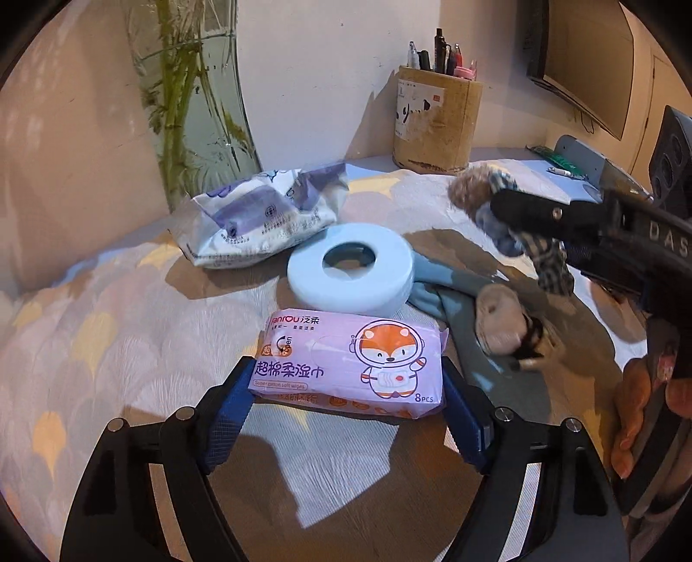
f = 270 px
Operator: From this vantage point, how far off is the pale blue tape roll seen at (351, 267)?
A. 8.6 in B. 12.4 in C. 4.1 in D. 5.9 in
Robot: D
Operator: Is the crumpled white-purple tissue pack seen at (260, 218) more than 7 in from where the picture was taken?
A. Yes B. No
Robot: B
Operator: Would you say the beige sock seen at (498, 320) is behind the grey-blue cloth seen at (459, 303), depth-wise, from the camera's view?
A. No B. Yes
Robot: A
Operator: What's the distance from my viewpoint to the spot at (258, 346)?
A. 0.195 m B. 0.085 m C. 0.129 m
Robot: C
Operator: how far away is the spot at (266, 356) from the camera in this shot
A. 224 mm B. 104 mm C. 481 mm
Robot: B
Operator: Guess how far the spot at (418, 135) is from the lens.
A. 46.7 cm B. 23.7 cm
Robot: B
